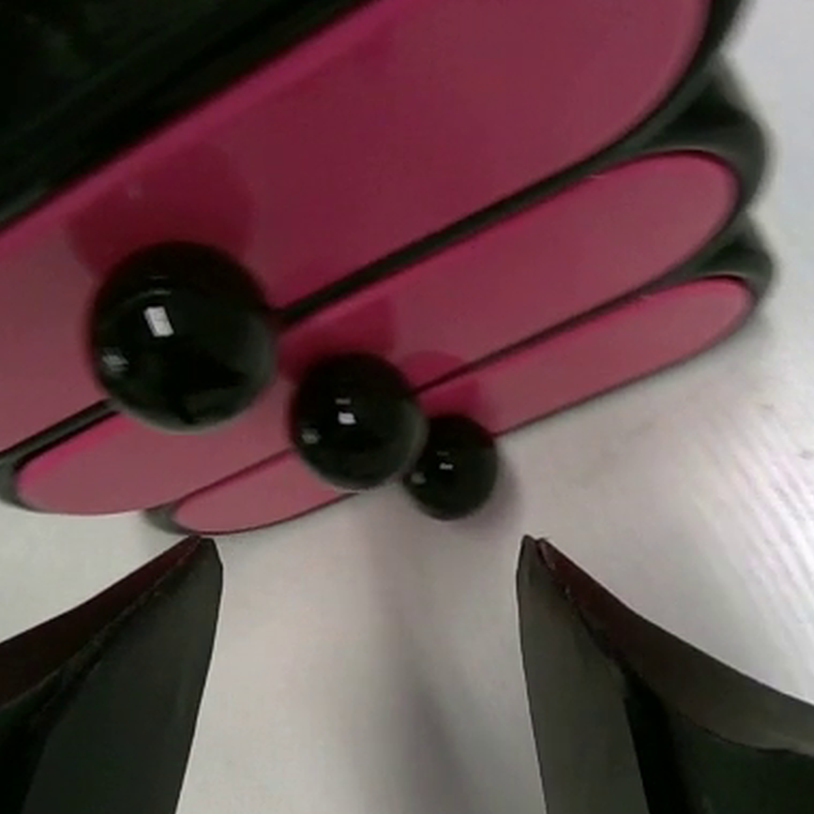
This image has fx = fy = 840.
Q: By how much, and which way, is the long eyeshadow palette at column 262, row 225 off to the side of the gripper? Give it in meters.
A: 0.016 metres left
Q: How far ahead of your fingertips is the long eyeshadow palette at column 262, row 225, counting only the way the gripper faces?
A. 0.065 metres
B. 0.032 metres
C. 0.133 metres
D. 0.016 metres
A: B
